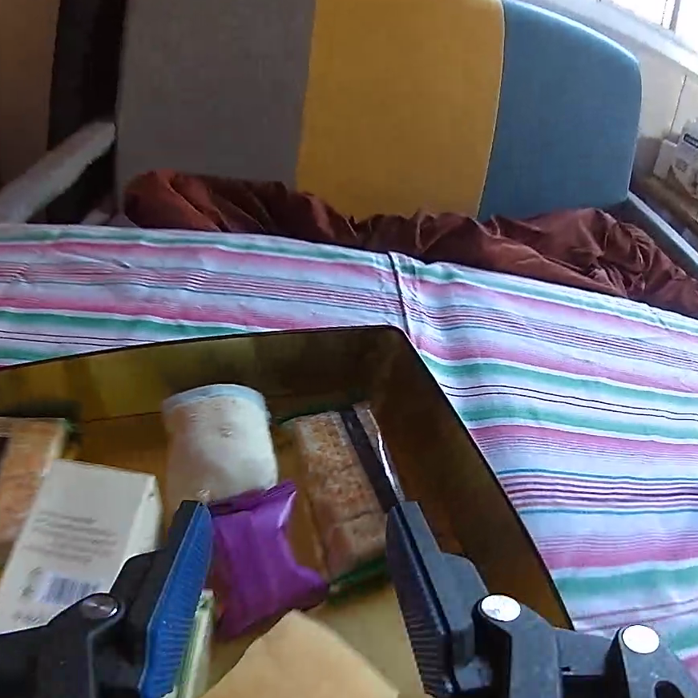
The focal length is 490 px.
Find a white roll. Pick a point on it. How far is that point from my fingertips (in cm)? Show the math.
Where the fingertips would meet: at (296, 508), depth ≈ 13.1 cm
White roll: at (217, 444), depth ≈ 22.9 cm
Forward = object depth - fingertip depth = 22.9 - 13.1 = 9.8 cm
Right of the fingertips ≈ -3.7 cm
Down from the fingertips ≈ -0.5 cm
Straight-line distance = √(forward² + right² + down²) = √(9.8² + (-3.7)² + (-0.5)²) = 10.5 cm
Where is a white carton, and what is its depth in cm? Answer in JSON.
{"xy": [77, 536], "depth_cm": 17.4}
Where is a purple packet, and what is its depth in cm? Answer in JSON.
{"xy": [257, 556], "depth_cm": 19.7}
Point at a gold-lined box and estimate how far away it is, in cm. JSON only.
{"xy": [437, 400], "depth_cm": 25.1}
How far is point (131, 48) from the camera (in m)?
0.767
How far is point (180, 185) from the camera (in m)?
0.529
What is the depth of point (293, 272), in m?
0.423
